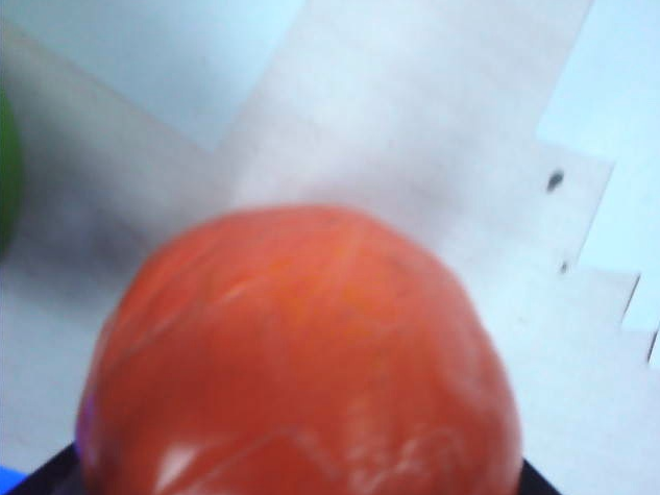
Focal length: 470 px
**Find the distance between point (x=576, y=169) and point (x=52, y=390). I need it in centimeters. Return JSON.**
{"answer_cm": 15}

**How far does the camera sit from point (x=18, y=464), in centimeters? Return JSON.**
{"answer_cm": 15}

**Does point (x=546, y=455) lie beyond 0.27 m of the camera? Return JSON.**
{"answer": false}

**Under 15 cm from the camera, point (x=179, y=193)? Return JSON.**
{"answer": true}

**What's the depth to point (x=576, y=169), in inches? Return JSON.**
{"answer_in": 4}

